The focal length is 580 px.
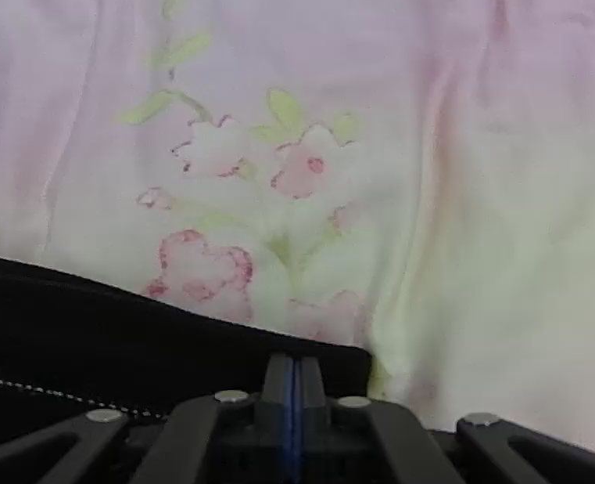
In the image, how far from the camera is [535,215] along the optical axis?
0.620ft

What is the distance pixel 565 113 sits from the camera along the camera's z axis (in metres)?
0.22

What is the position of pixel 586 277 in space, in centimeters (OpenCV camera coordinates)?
(9.5, 1.2, 17.7)

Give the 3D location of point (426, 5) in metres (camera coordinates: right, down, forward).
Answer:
(0.054, -0.099, 0.228)

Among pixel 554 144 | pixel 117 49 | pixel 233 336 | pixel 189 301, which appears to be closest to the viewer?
pixel 233 336

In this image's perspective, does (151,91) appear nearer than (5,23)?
Yes

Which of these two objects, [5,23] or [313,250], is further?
[5,23]

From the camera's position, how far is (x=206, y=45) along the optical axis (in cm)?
22.7

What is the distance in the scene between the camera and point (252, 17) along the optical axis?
23.1 centimetres

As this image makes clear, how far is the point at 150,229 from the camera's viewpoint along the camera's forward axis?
0.18 m

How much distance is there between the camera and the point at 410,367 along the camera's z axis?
0.530 ft

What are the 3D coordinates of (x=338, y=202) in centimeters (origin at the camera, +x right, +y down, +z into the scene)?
(1.3, -1.2, 18.5)

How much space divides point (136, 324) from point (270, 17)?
0.14 m

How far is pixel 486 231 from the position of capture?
0.608ft

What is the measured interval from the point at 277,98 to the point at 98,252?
8.2 cm

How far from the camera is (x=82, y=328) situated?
0.489 feet

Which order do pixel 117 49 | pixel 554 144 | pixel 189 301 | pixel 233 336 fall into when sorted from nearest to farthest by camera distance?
1. pixel 233 336
2. pixel 189 301
3. pixel 554 144
4. pixel 117 49

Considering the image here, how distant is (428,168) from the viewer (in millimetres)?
194

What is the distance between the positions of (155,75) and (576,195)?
0.549 ft

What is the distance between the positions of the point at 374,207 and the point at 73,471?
0.436ft

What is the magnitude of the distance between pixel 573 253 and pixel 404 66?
0.09 metres

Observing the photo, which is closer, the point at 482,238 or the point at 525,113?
the point at 482,238

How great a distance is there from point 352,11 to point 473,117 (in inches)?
2.62
